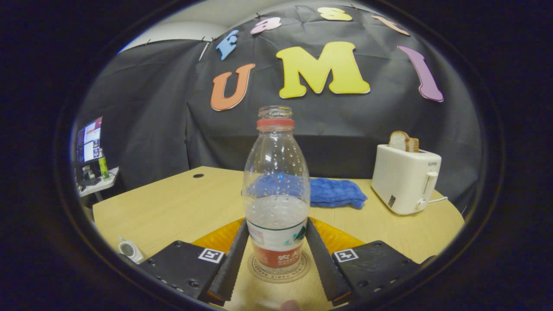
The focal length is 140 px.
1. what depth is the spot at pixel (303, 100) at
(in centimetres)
The depth is 45.1 cm.
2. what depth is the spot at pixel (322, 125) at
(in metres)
About 0.432 m.
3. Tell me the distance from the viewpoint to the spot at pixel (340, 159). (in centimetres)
Looks like 43.9 cm.
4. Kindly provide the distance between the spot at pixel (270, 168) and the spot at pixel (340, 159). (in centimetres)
Best guess: 40.9 cm.
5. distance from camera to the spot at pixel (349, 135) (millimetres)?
Somewhere near 396 mm.
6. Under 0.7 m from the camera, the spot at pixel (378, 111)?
Yep
